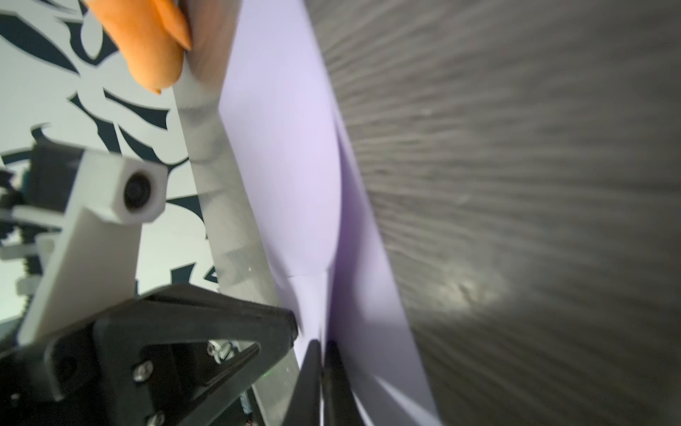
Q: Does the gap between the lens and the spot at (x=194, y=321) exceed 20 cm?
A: No.
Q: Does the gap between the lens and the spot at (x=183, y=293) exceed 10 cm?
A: Yes.
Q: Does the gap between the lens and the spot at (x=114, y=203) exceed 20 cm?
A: No.
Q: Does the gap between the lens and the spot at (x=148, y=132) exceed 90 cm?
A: No.
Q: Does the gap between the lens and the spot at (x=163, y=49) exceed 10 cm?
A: Yes.
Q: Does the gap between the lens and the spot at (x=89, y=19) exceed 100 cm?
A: No.
